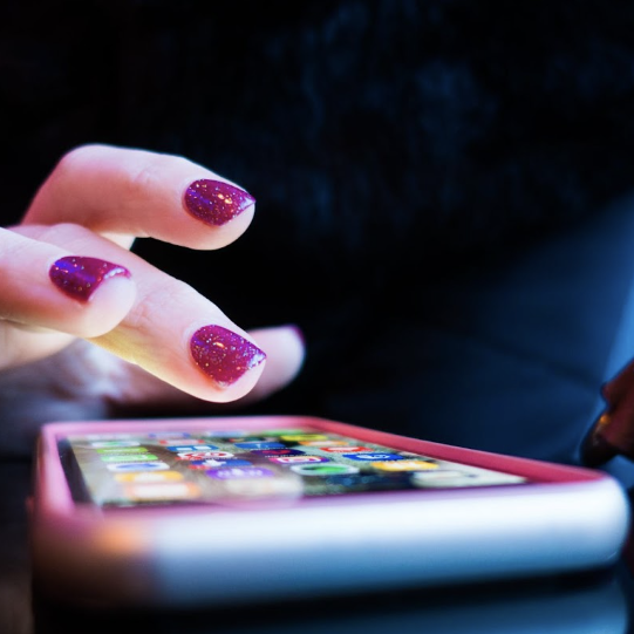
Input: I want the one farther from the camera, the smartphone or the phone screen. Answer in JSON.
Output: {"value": "phone screen"}
